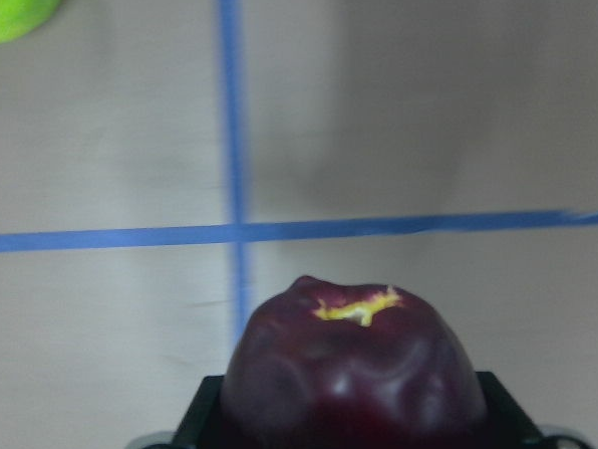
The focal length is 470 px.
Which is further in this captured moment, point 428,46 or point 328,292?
point 428,46

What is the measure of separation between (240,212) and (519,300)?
0.553ft

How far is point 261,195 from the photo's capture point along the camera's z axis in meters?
0.245

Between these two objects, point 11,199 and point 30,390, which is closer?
point 11,199

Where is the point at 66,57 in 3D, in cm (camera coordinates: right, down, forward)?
(-11.0, -7.9, 22.1)

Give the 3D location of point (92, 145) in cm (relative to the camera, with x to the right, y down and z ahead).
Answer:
(-10.3, -4.0, 23.4)

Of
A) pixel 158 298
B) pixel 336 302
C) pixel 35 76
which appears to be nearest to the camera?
pixel 336 302

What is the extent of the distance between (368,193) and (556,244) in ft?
0.366

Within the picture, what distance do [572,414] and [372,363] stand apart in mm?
224

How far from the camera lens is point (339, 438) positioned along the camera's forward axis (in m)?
0.139

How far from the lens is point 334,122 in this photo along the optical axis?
23.4cm

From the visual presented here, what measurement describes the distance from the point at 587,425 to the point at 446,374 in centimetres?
20.6

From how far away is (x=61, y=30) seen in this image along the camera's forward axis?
217 millimetres

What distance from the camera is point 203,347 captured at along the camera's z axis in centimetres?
27.2

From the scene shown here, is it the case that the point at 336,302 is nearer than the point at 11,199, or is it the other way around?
the point at 336,302

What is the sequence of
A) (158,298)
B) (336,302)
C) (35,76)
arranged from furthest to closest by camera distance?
(158,298) > (35,76) > (336,302)

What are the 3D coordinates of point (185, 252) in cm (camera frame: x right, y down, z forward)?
(-6.2, 1.5, 25.4)

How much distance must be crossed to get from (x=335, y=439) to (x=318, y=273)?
4.96 inches

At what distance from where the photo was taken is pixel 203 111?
23.1 cm

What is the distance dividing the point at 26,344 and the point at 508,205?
280 mm

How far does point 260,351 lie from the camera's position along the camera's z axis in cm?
16.4

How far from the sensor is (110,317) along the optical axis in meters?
0.264

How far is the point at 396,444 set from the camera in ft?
0.452
